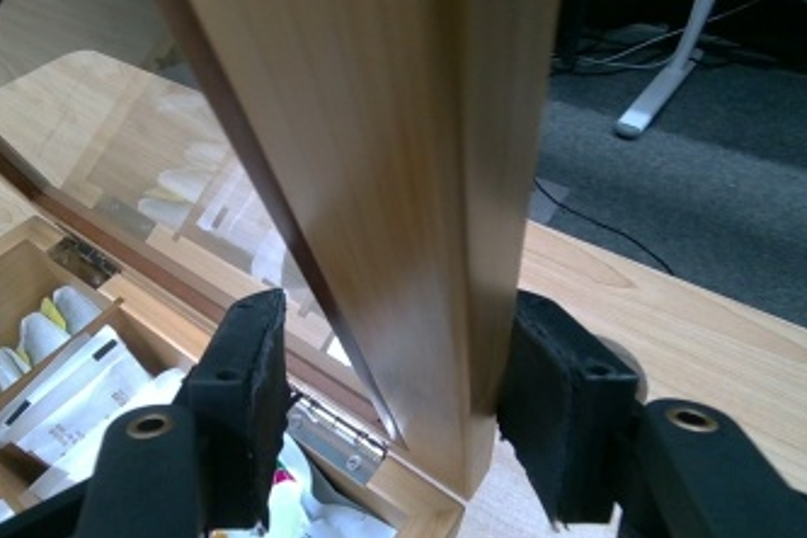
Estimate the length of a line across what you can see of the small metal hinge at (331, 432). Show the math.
Real size ≈ 1.4 cm
Endpoints: (318, 453), (342, 417)
Size in pixels = √((342 - 318)² + (453 - 417)²) = 43 px
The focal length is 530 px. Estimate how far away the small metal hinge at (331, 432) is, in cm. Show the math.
Distance = focal length × real size / size in pixels = 530 × 1.4 / 43 = 17.3 cm
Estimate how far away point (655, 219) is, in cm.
123.2
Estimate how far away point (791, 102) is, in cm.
147.8
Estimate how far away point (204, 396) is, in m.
0.070
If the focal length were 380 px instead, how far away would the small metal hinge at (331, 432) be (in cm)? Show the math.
Distance = focal length × real size / size in pixels = 380 × 1.4 / 43 = 12.4 cm
